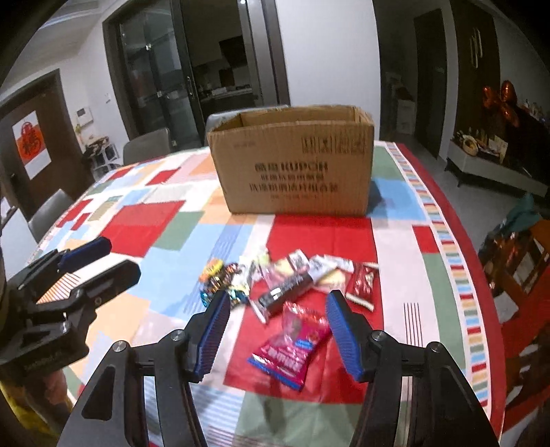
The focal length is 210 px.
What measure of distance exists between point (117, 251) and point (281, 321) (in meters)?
0.37

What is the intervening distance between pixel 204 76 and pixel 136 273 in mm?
4248

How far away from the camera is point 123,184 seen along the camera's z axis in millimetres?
642

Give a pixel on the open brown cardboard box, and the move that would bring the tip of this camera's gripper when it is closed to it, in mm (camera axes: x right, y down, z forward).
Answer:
[296, 165], offset (23, -134, 149)

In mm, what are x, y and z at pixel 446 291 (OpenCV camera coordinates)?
(216, 70, 202)

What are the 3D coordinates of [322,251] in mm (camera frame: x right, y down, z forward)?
(60, 20, 285)

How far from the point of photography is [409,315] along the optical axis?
19.6 cm

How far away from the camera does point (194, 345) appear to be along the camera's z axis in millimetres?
71

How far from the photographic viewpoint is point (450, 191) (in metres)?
1.53

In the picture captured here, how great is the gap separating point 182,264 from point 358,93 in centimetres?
137.2

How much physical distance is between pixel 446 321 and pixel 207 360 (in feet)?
0.83

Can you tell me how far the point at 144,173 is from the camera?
66.3cm

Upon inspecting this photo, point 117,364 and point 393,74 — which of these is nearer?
point 117,364

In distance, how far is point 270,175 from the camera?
0.30 meters

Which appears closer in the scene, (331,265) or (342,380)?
(342,380)

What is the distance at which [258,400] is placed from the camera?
0.16 m

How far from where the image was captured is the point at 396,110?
2510mm

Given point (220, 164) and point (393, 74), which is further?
point (393, 74)
